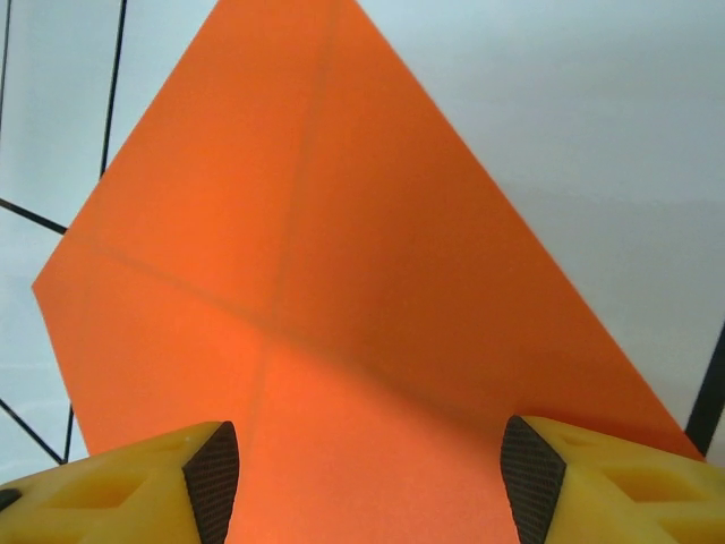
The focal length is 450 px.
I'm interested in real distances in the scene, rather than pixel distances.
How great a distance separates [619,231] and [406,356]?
52 mm

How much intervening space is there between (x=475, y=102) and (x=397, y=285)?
0.145 ft

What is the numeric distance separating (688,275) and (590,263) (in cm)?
1.6

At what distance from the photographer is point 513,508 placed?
0.295 ft

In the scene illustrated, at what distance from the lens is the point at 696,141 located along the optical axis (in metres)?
0.076

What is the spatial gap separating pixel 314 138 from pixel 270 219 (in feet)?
0.086

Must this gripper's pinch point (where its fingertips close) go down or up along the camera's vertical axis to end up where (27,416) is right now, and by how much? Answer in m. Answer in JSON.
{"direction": "down", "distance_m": 0.033}

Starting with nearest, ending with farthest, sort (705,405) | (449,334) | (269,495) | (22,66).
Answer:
(705,405) < (449,334) < (269,495) < (22,66)

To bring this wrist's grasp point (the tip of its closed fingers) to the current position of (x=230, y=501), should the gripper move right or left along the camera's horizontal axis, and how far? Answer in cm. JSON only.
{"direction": "left", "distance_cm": 2.9}

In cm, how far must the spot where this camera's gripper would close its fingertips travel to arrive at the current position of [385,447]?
1.9

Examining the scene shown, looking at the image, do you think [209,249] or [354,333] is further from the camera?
[209,249]

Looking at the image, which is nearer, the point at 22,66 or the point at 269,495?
the point at 269,495

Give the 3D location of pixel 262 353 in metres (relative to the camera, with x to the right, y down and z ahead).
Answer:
(-0.029, 0.022, 0.131)

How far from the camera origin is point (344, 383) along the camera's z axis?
0.381ft

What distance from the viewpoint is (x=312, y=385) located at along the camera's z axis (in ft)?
0.400

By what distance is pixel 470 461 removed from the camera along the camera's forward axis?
0.099 m

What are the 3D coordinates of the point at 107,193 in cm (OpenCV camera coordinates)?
(-10.0, -3.3, 17.4)

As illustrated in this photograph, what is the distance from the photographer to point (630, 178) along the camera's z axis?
0.267 ft

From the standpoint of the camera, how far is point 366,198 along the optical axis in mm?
111

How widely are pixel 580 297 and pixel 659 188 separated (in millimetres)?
24

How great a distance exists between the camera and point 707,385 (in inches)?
3.00

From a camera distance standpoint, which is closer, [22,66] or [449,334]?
[449,334]

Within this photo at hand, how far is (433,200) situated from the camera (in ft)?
0.335

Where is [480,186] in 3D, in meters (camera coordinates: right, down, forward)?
(0.026, -0.019, 0.096)

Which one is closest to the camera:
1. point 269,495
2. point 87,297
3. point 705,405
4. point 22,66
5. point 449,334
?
point 705,405

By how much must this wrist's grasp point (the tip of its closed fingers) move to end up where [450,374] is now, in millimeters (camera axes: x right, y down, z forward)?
(18, -12, 8)

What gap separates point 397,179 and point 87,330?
0.151 m
